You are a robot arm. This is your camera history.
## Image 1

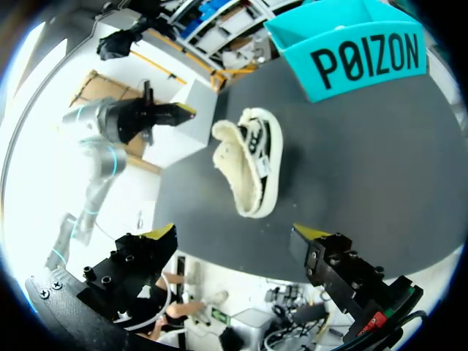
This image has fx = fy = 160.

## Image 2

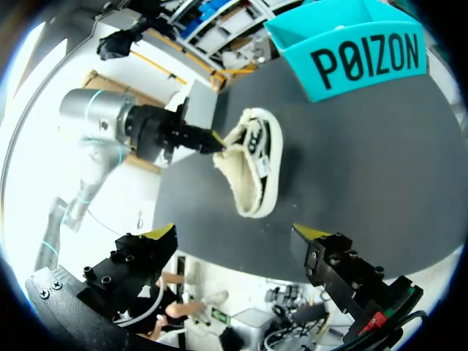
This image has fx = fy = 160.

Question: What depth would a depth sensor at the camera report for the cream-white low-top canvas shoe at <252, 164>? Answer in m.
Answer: 0.265 m

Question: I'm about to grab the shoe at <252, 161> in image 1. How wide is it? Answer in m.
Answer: 0.141 m

